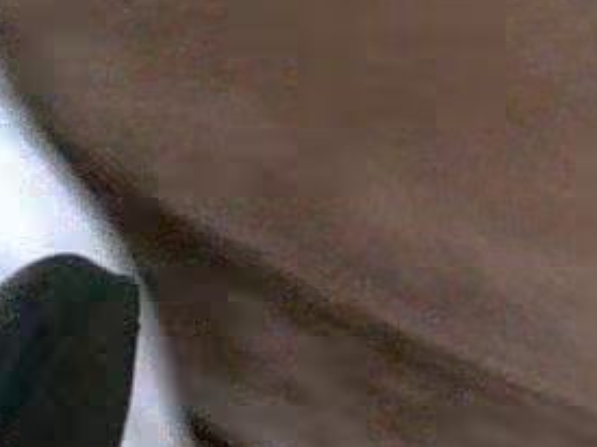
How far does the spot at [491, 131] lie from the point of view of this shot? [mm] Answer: 287 mm.
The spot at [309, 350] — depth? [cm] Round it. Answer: 31 cm.
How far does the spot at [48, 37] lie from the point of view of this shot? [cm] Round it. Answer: 32 cm.
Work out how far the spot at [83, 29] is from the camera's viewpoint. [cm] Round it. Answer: 32 cm.
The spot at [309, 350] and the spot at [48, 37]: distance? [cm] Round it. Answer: 15 cm.
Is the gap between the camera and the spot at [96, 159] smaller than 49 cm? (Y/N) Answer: Y.
